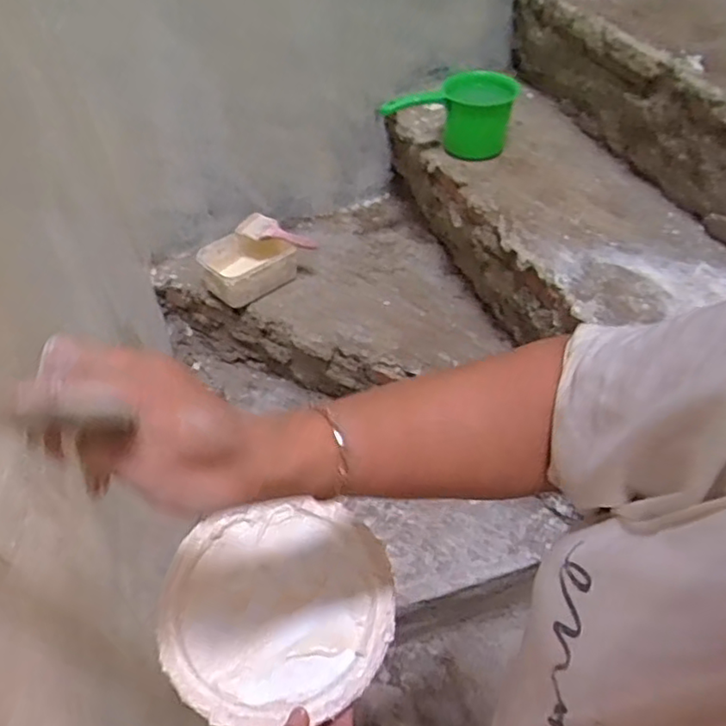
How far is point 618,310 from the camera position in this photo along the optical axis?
883 mm

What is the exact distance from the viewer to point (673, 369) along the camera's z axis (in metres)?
0.298

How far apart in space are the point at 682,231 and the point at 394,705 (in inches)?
36.62

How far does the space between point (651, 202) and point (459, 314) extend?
0.367m

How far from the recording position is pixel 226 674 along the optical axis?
446 millimetres

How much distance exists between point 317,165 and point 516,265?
55.1 cm

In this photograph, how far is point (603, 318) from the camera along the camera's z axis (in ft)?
2.882

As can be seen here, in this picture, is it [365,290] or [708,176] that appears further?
[365,290]

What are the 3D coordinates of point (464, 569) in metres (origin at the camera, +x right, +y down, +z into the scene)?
(0.170, 0.347, 1.069)

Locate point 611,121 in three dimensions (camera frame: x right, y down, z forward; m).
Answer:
(0.439, -0.431, 1.126)

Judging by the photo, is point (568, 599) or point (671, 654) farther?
point (568, 599)

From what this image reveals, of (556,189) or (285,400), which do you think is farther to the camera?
(285,400)

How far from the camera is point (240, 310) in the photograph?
125.2 cm

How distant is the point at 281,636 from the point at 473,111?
3.101 ft

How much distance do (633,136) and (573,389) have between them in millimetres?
874

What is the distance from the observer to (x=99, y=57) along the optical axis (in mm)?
1010

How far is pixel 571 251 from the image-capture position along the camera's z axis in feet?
3.211

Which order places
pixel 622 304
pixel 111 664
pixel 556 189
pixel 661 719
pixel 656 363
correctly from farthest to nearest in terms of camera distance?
pixel 556 189 > pixel 622 304 > pixel 111 664 > pixel 656 363 > pixel 661 719

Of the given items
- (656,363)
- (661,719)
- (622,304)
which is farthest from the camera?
(622,304)

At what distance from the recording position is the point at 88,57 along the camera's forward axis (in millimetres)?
998

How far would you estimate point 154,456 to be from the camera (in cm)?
27.5

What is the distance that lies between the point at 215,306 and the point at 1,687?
3.200ft

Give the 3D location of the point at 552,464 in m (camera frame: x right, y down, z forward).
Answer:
(0.112, 0.060, 0.379)
